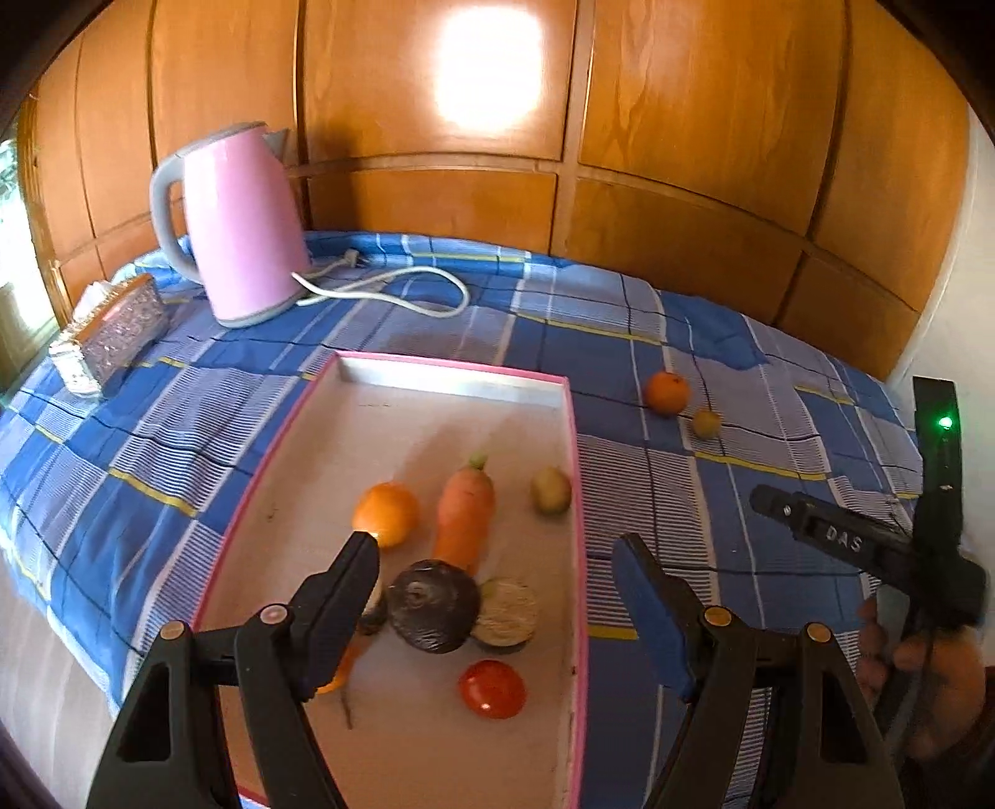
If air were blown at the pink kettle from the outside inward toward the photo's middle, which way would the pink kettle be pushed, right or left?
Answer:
right
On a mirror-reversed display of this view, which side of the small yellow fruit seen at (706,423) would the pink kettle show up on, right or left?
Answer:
right
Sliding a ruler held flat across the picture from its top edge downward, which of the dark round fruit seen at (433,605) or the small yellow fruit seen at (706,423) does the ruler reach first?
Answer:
the small yellow fruit
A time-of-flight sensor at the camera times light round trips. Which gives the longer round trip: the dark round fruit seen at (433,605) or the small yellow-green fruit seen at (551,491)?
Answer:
the small yellow-green fruit
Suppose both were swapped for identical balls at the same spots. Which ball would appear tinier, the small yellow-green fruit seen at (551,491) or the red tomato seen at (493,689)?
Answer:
the small yellow-green fruit
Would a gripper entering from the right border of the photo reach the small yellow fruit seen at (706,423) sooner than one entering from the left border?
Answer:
yes
